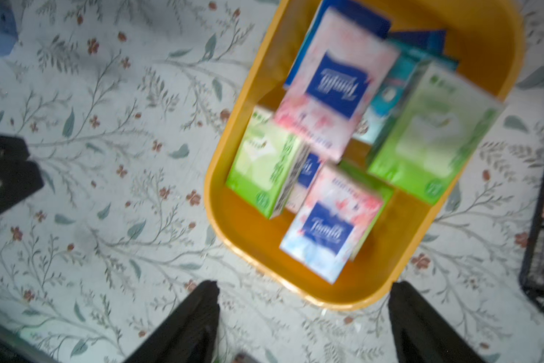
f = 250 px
The separation between the fingertips and the pink-white packet at (336,89) measures 0.110 m.
